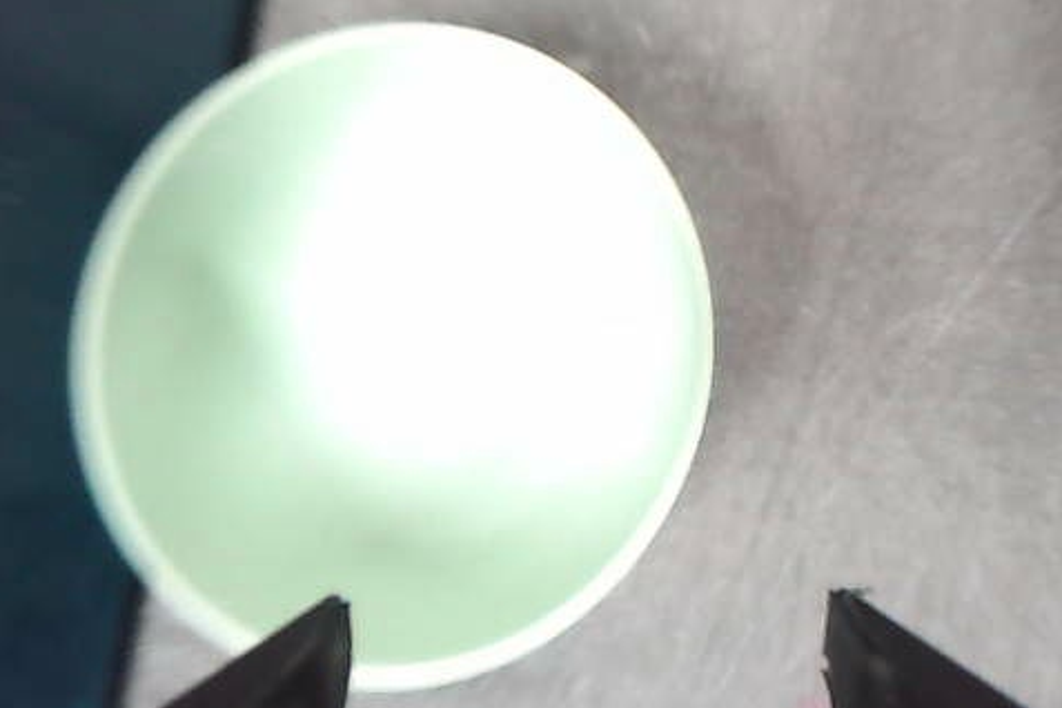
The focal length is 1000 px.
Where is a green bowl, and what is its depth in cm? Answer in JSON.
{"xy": [395, 326], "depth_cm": 26.5}
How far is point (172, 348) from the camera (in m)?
0.236
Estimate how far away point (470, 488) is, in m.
0.259
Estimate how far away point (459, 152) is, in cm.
24.7
